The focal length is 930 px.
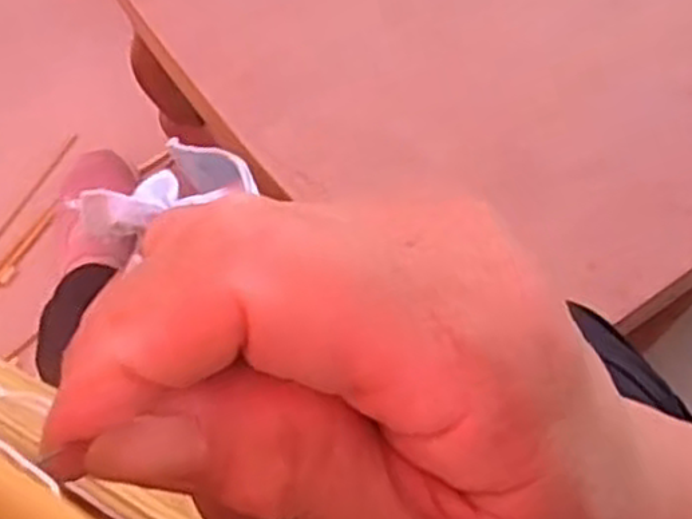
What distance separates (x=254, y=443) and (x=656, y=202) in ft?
1.672

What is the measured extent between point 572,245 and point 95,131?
0.710 meters

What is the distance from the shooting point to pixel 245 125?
627mm

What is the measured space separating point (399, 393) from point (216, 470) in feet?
0.095

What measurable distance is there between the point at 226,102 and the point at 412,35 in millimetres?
162

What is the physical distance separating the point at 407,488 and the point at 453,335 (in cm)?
3.0

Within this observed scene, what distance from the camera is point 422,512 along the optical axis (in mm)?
148

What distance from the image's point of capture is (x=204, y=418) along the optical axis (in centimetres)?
13.7

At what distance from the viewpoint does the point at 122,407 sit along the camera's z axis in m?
0.130

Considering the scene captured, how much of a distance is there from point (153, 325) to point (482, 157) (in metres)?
0.523

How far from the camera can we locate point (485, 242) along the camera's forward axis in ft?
0.490

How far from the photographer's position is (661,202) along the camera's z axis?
59.7cm

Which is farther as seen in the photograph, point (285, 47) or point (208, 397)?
point (285, 47)

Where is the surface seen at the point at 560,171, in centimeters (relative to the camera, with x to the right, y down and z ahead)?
(14.5, -6.0, 62.3)

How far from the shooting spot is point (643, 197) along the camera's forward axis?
0.600m

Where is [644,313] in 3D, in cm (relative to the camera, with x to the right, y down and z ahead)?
(18.1, 3.2, 56.6)

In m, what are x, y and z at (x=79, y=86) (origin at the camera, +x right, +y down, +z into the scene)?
(-0.323, -0.212, 1.115)

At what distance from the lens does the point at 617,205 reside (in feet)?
1.965

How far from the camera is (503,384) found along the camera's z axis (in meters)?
0.135
